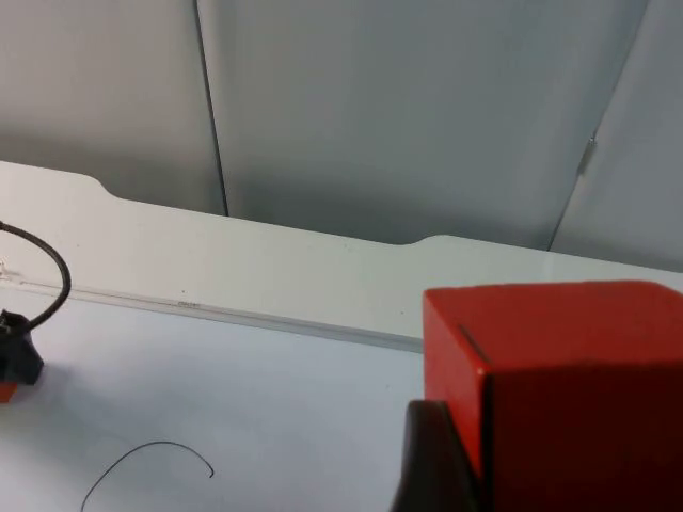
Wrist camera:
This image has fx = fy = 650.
**Please estimate how far the wall at (427, 117) lies from the spot at pixel (127, 201).
a. 21 cm
b. 36 cm**
b.

**which one closer to camera, the wall at (427, 117) or the spot at pixel (533, 322)?
a. the spot at pixel (533, 322)
b. the wall at (427, 117)**
a.

**Which sits further from the lens, the spot at pixel (662, 269) or the spot at pixel (653, 157)?
a. the spot at pixel (653, 157)
b. the spot at pixel (662, 269)**
b.

